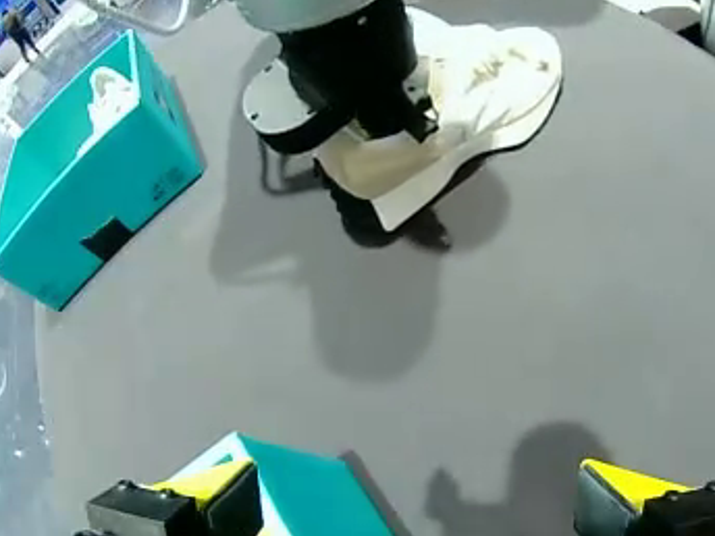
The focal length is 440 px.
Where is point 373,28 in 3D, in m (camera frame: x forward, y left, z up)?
(0.226, -0.003, 0.138)

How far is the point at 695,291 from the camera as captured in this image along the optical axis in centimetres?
27.3

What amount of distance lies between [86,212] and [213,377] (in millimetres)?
278

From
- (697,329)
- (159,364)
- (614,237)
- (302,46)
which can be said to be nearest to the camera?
(302,46)

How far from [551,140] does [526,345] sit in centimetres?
21.2

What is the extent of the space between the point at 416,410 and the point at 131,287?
1.238 feet

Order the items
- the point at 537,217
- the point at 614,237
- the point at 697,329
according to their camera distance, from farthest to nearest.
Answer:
the point at 537,217 > the point at 614,237 > the point at 697,329

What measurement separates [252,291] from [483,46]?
30.7cm

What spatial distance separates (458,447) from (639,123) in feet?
1.180

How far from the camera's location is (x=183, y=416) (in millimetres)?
380

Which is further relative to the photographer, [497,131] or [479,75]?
[497,131]

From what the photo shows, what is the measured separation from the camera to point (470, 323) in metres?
0.329

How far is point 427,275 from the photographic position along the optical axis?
36.1 cm

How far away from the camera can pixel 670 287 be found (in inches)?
11.13

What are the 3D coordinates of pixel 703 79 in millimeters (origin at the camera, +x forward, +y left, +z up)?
(364, -388, 240)

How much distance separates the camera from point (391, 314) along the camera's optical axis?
0.355 metres

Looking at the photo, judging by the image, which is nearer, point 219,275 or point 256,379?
point 256,379

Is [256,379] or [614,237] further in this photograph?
[256,379]

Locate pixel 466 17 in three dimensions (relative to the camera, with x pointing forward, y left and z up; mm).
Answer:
(536, -136, 357)

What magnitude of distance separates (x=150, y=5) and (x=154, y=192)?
5.554 meters

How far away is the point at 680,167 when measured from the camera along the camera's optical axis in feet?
1.070

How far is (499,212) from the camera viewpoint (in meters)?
0.367

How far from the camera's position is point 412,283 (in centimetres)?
36.3
